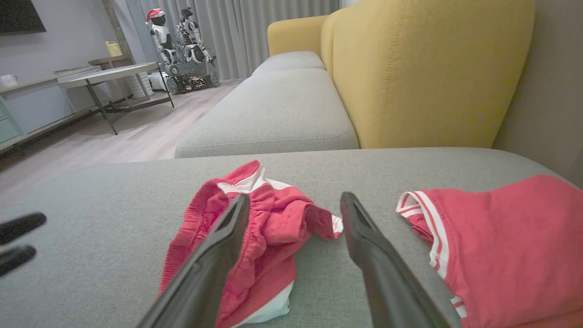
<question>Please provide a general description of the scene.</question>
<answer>The photo shows a living area with a grey and yellow sofa on which red and white fabric items are lying. Dark gripper fingers extend into the foreground. A table, a pale floor and robot-like figures, one of them wearing a red and white hat, are visible in the background.</answer>
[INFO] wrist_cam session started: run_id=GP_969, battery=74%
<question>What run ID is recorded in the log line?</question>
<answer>GP_969</answer>
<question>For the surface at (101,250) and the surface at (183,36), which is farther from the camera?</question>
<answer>The surface at (183,36).</answer>
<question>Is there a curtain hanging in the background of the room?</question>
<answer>Yes, a grey curtain hangs in the background.</answer>
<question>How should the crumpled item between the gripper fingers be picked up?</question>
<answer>It should be pinched gently by a raised fold of fabric and lifted slowly so that it does not snag or drag.</answer>
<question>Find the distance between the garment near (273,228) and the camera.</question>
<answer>0.193 m.</answer>
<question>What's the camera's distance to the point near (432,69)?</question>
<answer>0.452 m.</answer>
